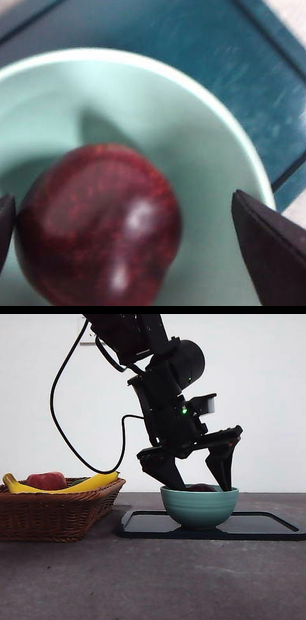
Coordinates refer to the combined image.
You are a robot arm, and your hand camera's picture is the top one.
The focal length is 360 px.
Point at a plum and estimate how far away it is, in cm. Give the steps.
Position in the image: (98, 223)
Edges: (17, 224), (181, 224)
Size in pixels = 181 − 17 = 164 px
Real size ≈ 5.4 cm
Depth = focal length × real size ÷ size in pixels = 360 × 5.4 ÷ 164 = 11.9 cm
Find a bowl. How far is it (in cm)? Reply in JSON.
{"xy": [199, 131], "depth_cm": 13.9}
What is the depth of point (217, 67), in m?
0.191
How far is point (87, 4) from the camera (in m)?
0.188
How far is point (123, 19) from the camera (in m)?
0.189
